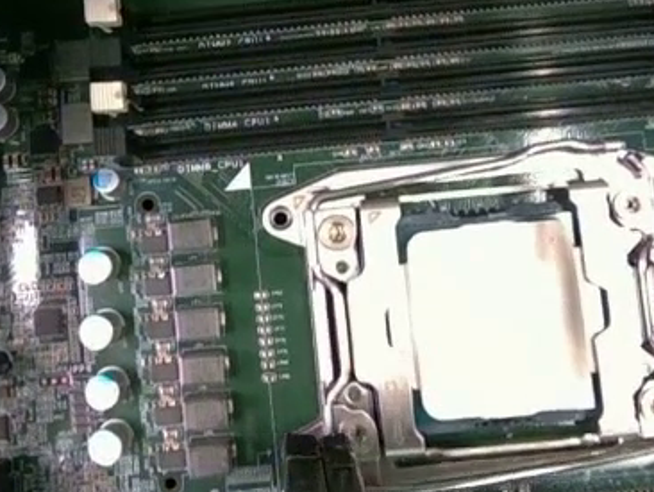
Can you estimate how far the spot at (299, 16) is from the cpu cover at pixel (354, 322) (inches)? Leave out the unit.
2.9
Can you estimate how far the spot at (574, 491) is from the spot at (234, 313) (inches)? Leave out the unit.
3.5
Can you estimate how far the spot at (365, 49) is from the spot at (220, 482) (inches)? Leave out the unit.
4.3
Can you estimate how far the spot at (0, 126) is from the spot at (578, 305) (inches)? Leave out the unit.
5.5
